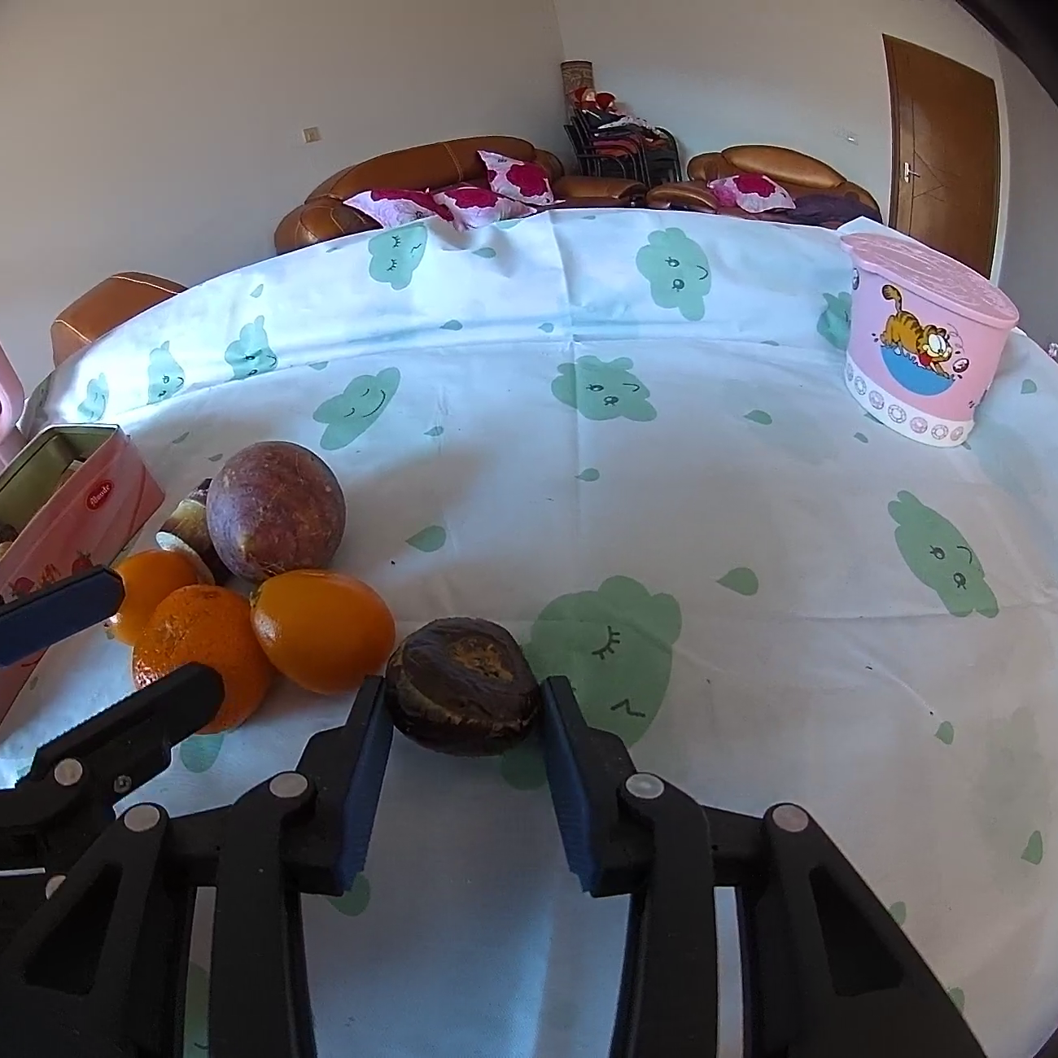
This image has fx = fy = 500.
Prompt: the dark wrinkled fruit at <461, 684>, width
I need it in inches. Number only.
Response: 1.3

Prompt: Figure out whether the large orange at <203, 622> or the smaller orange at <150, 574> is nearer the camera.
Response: large orange

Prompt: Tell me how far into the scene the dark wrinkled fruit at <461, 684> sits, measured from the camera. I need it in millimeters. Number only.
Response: 106

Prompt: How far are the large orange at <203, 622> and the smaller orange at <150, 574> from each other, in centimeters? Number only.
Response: 5.0

